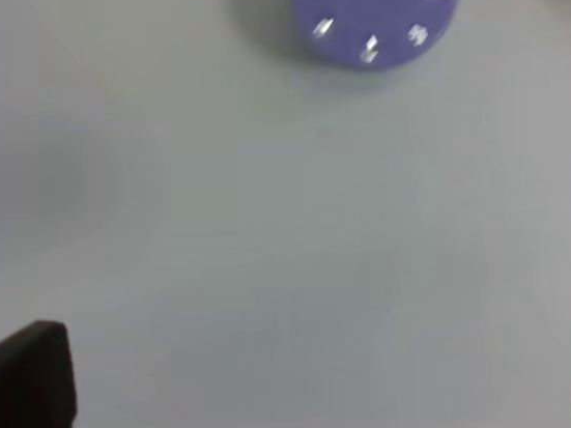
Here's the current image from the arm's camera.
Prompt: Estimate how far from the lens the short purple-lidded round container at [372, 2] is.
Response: 296 mm or so.

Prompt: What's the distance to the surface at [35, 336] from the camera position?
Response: Approximately 111 mm.

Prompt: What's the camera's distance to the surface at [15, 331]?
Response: That's 337 mm.

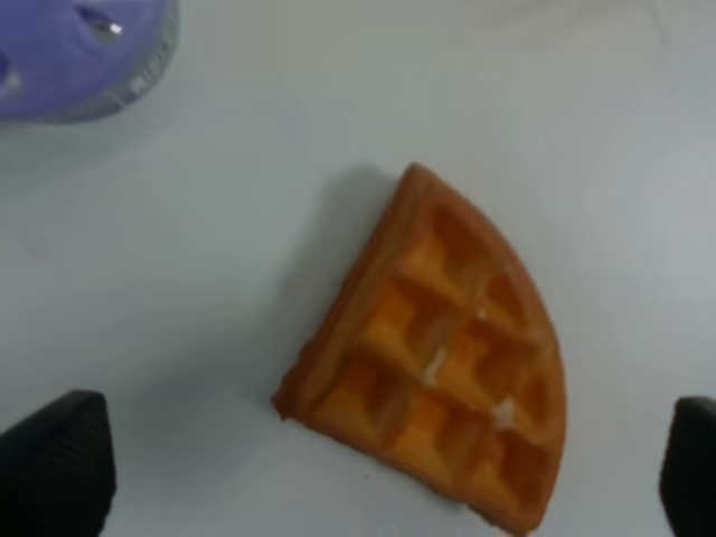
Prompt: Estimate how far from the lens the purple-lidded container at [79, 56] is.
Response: 143 mm or so.

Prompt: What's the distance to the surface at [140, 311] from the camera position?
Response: Approximately 195 mm.

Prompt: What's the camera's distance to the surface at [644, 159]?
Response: That's 209 mm.

